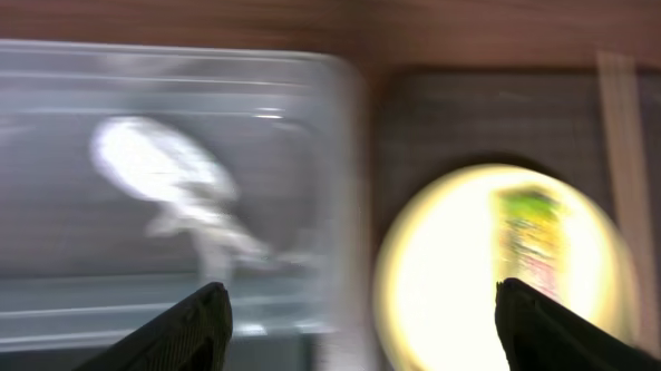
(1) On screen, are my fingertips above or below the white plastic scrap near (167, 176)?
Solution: below
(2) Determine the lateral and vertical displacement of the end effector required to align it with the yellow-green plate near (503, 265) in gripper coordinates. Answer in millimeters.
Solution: 112mm to the right and 118mm down
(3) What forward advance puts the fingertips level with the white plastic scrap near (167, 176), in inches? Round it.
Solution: 6in
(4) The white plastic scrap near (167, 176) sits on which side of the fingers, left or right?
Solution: left
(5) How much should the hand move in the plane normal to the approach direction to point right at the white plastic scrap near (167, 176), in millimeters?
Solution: 129mm to the left and 38mm down
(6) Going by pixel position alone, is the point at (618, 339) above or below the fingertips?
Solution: below
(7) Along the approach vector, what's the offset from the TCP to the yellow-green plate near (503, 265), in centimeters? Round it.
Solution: 15cm
